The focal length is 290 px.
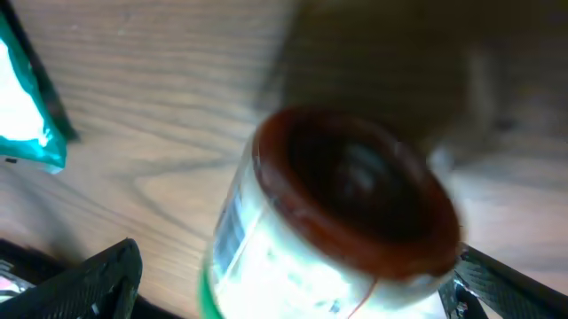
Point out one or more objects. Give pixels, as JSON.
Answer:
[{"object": "jar", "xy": [293, 265]}]

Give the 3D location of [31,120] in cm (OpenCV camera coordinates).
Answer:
(-15.6, -2.3, 17.8)

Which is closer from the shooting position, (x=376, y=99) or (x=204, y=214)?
(x=376, y=99)

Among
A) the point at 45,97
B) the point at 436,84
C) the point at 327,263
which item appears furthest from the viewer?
the point at 45,97

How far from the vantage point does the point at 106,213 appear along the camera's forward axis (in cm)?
23.1

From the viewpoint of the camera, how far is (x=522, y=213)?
10.4 cm

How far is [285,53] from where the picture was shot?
109mm

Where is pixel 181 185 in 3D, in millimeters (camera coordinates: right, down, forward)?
(-60, 17, 174)

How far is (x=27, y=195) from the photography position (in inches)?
10.91

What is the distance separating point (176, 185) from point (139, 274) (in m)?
0.084

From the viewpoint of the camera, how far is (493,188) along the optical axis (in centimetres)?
10.3

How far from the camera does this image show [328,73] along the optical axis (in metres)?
0.106

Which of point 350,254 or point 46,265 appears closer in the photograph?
point 350,254

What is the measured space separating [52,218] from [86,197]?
91mm

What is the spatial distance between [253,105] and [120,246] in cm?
7.3

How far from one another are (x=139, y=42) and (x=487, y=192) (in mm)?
159

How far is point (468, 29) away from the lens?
0.084m

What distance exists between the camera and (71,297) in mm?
66
